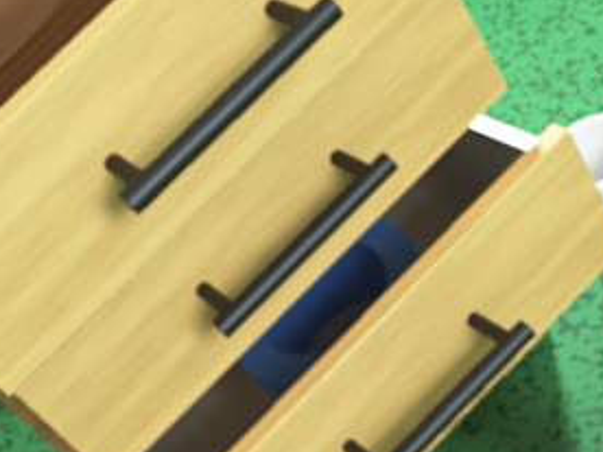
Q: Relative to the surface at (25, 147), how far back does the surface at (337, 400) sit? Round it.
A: About 13 cm.
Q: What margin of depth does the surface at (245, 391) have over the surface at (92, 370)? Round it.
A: The surface at (245, 391) is 18 cm farther back.
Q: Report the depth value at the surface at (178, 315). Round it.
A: Looks like 59 cm.
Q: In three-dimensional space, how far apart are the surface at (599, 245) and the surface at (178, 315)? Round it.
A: Somewhere around 23 cm.
